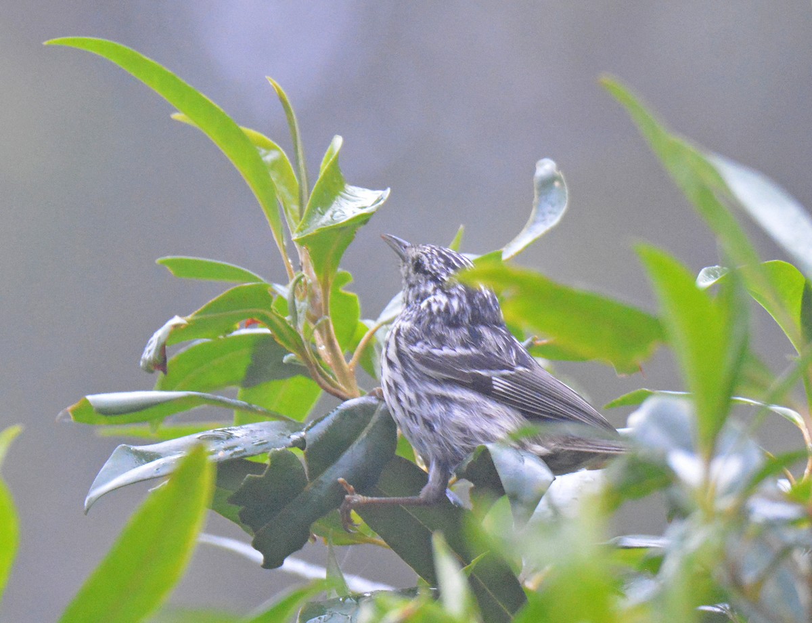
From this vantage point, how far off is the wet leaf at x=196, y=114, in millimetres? 343 millimetres.
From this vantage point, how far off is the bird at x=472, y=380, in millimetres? 443 millimetres.
